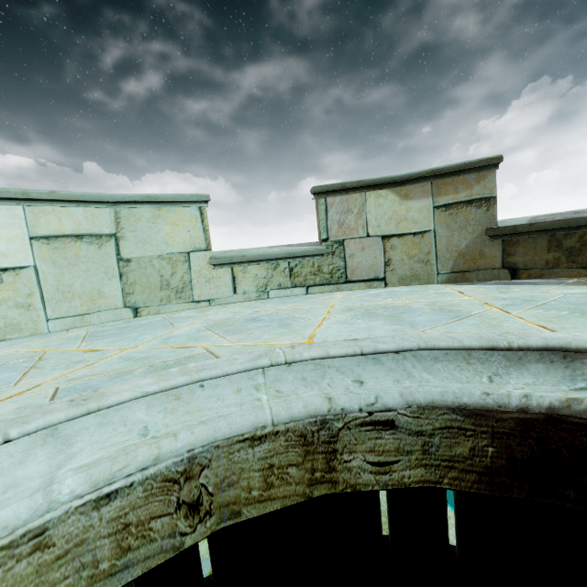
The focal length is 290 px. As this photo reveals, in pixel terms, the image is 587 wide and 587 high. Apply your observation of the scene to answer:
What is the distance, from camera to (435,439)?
4.28 feet

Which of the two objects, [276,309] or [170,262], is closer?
[276,309]

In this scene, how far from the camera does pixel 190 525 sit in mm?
1162

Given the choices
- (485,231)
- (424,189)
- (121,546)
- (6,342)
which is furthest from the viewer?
(424,189)

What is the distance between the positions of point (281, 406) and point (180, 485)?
0.48 m

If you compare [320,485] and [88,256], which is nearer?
[320,485]

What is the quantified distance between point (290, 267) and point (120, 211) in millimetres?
2128

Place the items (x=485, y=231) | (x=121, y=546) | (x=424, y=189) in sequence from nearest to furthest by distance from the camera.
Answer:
(x=121, y=546)
(x=485, y=231)
(x=424, y=189)

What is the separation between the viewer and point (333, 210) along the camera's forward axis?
3934mm

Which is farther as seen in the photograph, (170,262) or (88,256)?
(170,262)

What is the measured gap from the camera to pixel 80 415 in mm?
1003

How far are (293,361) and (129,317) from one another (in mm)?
2896

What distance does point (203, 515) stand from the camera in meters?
1.19

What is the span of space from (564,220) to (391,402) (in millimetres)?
3281

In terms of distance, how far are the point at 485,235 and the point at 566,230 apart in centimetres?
73

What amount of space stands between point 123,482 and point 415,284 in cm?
369

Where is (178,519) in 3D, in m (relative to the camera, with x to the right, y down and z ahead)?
(-0.45, 0.88, 1.14)

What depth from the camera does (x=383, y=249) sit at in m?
3.90

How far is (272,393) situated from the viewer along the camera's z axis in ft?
4.24

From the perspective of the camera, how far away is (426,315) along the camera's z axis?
211 cm

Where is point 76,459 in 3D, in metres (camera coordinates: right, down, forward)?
(-0.72, 0.55, 0.98)

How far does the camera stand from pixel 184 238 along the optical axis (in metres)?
3.67

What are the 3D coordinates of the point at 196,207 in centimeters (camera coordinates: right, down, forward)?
(-122, -108, 371)
